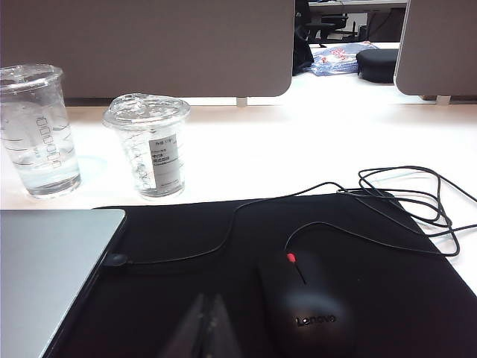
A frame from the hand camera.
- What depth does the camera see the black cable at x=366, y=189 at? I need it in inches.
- 16.1 inches
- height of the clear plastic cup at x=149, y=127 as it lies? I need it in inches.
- 4.4 inches
